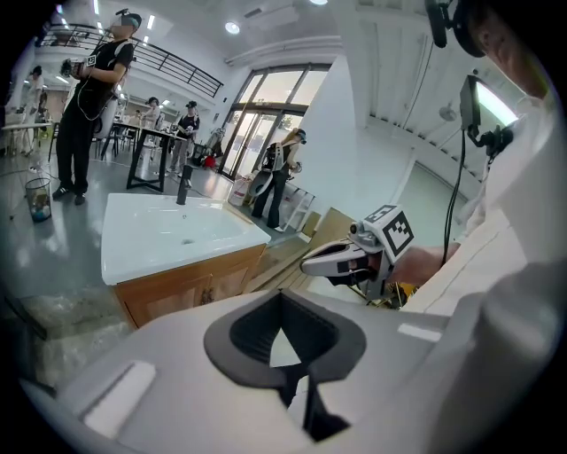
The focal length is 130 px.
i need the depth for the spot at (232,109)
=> about 3817 mm
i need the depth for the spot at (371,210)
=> about 2057 mm
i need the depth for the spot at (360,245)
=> about 204 mm
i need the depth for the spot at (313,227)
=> about 2541 mm
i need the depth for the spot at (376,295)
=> about 195 mm
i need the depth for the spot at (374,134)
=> about 1867 mm
